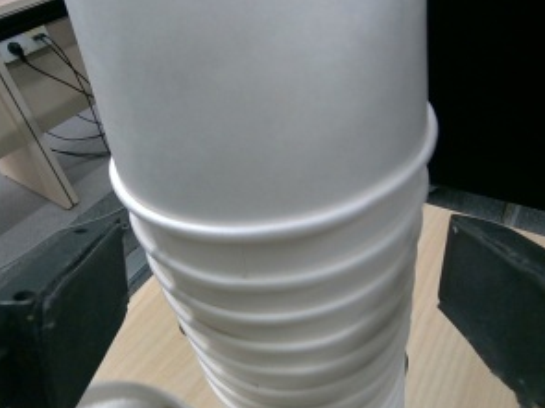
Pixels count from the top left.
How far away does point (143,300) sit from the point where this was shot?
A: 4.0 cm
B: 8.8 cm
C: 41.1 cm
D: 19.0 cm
C

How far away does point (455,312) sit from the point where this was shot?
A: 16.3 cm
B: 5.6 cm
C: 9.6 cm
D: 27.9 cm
C

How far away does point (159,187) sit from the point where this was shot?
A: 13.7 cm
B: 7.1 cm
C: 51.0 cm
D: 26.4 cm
B

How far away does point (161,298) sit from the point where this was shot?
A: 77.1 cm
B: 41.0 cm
B

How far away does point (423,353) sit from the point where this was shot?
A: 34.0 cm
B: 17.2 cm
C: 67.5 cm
A

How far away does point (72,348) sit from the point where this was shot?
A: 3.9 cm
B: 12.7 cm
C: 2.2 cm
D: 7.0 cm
D

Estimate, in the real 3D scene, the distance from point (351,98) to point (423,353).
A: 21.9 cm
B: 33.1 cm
B

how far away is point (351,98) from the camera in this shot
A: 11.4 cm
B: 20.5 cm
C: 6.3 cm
C

